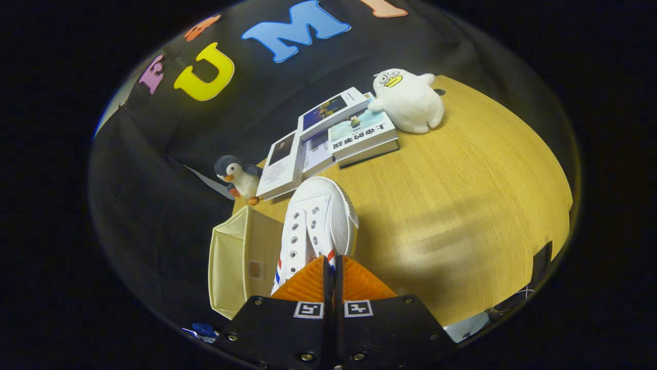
Compute the depth of the white shoe near (318, 221) in camera coordinates. Measure in centimeters. Answer: 16.1 centimeters
Which is closest to the camera between the table near (462, 205) and point (369, 124)? Answer: The table near (462, 205)
Does point (249, 282) sit beyond the 10 centimeters mark from the camera? Answer: Yep
How much distance lies between the table near (462, 205) and the white shoe near (318, 221), point to point (centimeters)? Answer: 24.2 centimeters
What's the camera's distance to point (388, 142) (centimeters)? Answer: 33.5 centimeters
